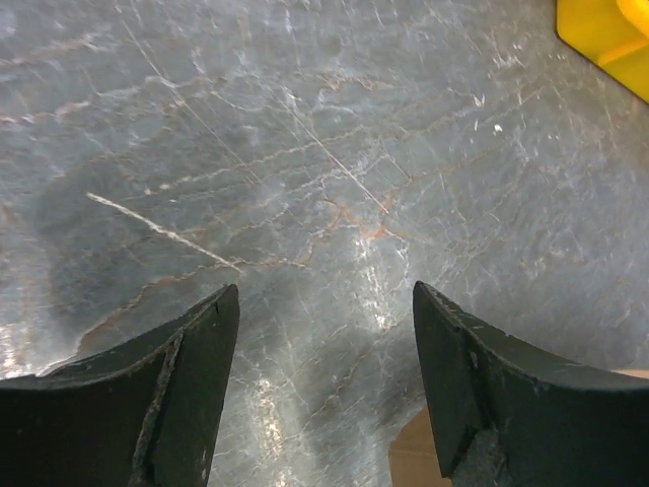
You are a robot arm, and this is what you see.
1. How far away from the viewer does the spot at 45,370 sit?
13.9cm
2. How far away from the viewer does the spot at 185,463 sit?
9.3cm
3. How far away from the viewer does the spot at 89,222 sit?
15.0cm
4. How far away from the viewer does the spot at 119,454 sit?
6.5cm
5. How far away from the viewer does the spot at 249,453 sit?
17.2cm
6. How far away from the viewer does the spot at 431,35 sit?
25.5cm
